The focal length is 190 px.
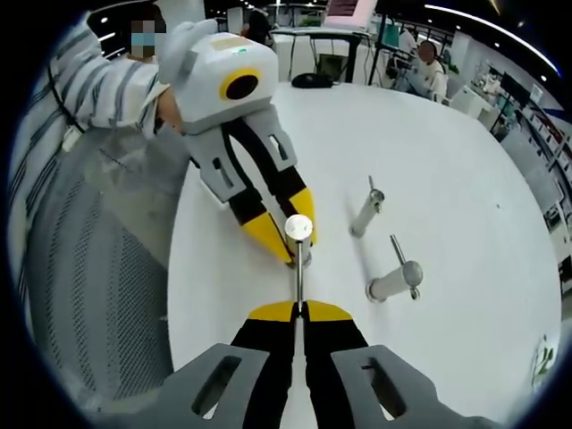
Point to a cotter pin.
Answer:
[299, 280]

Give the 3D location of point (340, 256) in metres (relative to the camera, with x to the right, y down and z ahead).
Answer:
(0.044, 0.038, 0.184)

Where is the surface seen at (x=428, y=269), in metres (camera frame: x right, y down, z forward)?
(0.153, 0.059, 0.174)

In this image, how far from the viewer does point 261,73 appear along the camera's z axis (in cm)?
8.4

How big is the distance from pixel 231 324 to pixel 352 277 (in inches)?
4.88

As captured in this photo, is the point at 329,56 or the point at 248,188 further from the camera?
the point at 329,56

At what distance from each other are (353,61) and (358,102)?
487 millimetres

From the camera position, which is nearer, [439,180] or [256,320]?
[256,320]

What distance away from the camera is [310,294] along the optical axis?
16.4 centimetres

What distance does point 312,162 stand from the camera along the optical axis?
0.253 m

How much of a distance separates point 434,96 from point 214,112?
7.213ft

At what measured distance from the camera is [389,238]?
194 mm

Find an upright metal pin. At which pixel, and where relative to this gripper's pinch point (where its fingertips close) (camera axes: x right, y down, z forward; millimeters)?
[299, 234], offset (-2, -53, -21)

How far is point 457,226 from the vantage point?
0.665ft

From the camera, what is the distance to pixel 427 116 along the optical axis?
1.264ft

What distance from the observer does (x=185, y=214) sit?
0.206 metres

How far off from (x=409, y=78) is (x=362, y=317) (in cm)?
227.8

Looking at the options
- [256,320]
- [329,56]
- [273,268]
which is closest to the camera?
[256,320]

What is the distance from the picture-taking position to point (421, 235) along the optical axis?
19.6cm
